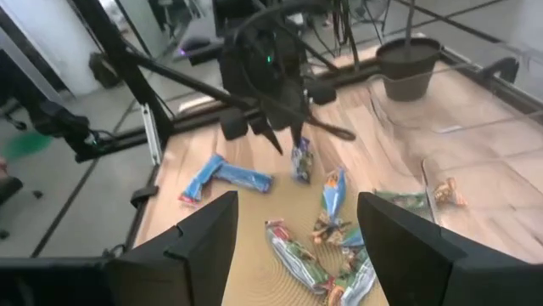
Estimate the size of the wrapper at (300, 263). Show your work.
Real size: about 12.7 cm
Edges: (266, 224), (326, 291)
Apparent size = sqrt((326 - 266)^2 + (291 - 224)^2) = 90 px
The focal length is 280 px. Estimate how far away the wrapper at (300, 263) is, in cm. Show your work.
Depth = focal length * real size / apparent size = 280 * 12.7 / 90 = 39.5 cm
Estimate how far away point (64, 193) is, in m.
2.323
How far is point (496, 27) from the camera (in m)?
2.654
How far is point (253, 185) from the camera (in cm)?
50.5
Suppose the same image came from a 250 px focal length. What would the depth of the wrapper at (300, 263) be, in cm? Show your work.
Depth = focal length * real size / apparent size = 250 * 12.7 / 90 = 35.3 cm
